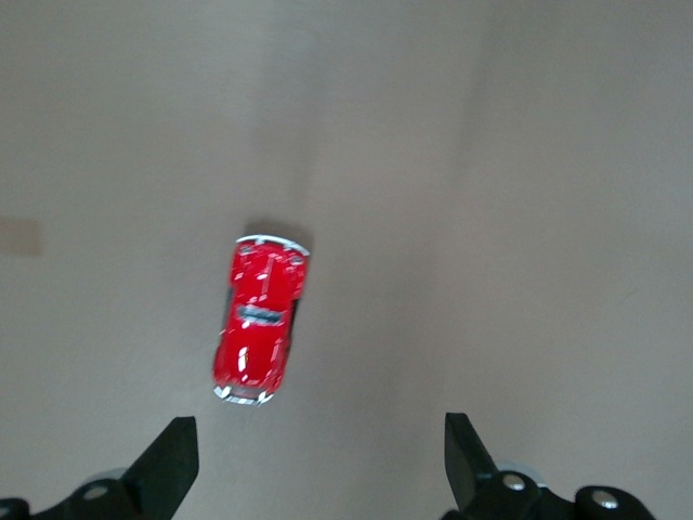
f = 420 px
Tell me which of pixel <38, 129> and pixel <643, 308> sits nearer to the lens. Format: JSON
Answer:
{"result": "pixel <38, 129>"}
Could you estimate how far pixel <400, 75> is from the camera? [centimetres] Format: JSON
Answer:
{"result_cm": 24.7}
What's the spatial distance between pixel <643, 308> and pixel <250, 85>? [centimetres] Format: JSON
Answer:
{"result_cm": 32.0}
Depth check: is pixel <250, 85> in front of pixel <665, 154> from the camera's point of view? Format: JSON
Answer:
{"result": true}
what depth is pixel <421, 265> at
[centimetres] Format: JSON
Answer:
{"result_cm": 28.3}
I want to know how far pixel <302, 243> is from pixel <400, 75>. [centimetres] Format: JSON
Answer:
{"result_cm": 11.7}
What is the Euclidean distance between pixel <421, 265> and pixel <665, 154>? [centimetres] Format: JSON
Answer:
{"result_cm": 18.3}
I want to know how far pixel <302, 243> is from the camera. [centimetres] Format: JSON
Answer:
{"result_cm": 26.9}
